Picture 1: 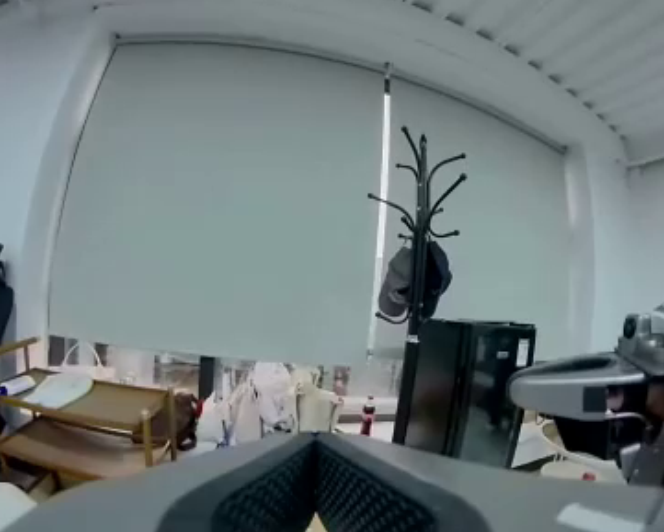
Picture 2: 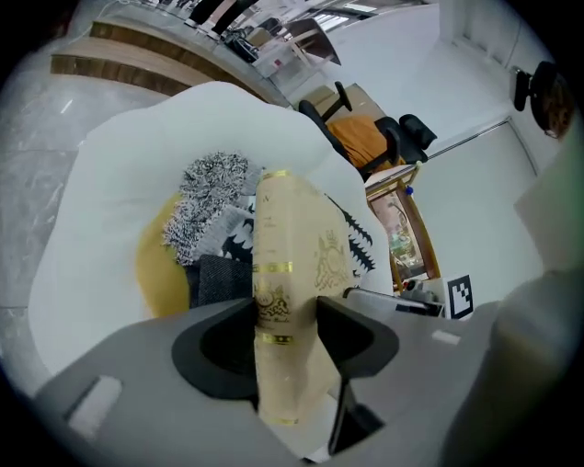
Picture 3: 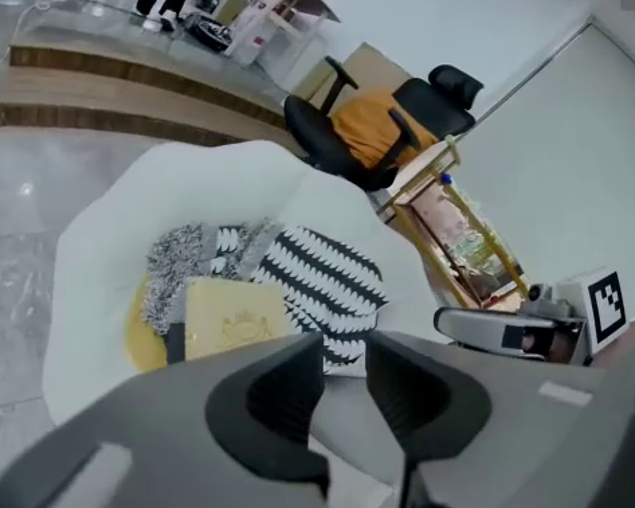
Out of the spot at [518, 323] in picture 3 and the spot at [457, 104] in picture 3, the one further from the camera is the spot at [457, 104] in picture 3.
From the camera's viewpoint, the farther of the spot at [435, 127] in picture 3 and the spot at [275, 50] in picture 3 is the spot at [275, 50] in picture 3.
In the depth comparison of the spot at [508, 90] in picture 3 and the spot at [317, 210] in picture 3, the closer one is the spot at [317, 210] in picture 3.
